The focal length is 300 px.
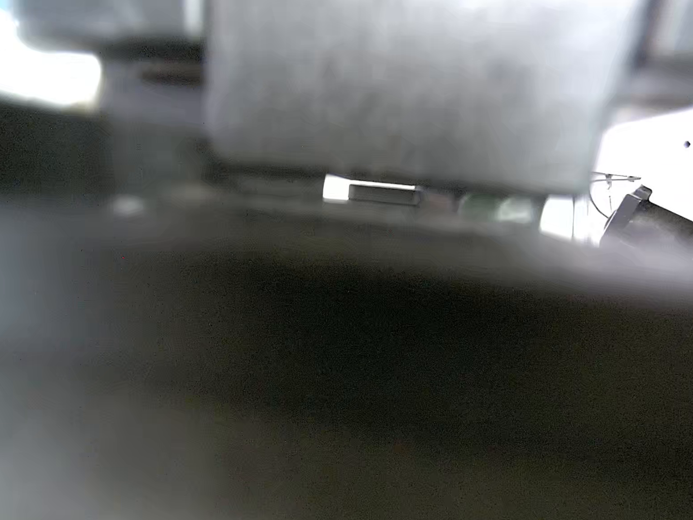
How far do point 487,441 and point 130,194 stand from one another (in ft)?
0.172

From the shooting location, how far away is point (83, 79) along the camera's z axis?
0.220ft

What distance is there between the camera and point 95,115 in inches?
1.90

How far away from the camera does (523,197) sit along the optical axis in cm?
3.3

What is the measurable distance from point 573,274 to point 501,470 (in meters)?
0.020

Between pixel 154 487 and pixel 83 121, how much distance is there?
2.09 inches

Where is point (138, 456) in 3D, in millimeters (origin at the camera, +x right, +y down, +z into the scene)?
(-24, 21, 34)

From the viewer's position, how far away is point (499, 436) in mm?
32

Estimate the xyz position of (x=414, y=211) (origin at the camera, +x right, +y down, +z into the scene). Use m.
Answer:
(0.009, -0.006, 0.042)

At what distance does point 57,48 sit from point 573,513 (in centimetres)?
7.6

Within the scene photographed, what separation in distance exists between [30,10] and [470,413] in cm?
6.3

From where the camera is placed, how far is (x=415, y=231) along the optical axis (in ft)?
0.115

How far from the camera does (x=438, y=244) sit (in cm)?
3.4

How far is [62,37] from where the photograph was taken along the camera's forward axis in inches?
1.33

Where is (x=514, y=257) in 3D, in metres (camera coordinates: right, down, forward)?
(0.015, 0.000, 0.028)

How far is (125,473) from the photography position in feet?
0.113

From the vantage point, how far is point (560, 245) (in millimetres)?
28
